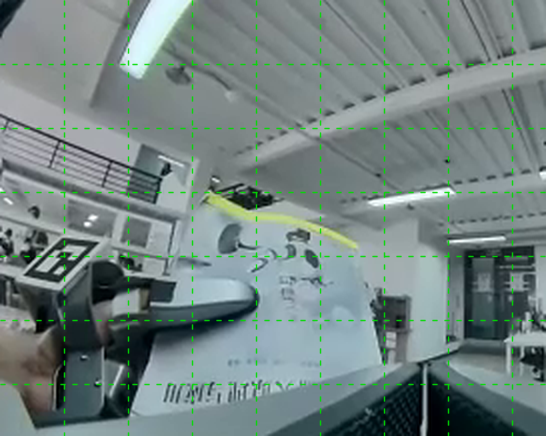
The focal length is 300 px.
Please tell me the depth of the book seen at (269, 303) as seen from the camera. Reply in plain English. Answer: It's about 0.27 meters away.
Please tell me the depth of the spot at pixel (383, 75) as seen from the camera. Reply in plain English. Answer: Estimated at 2.13 meters.
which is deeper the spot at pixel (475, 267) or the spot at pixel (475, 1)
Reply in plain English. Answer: Probably the spot at pixel (475, 267).
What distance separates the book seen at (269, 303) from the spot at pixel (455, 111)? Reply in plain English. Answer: I get 2.69 meters.
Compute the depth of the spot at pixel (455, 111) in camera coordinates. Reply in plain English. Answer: 2.23 meters or so.
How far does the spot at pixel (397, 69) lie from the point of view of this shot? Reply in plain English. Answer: I'd estimate 2.02 meters.
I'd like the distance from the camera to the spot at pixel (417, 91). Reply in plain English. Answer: Somewhere near 2.04 meters.
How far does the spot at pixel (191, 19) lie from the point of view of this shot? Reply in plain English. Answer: It's 2.13 meters away.
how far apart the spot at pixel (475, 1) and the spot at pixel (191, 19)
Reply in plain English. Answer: Approximately 1.91 meters.
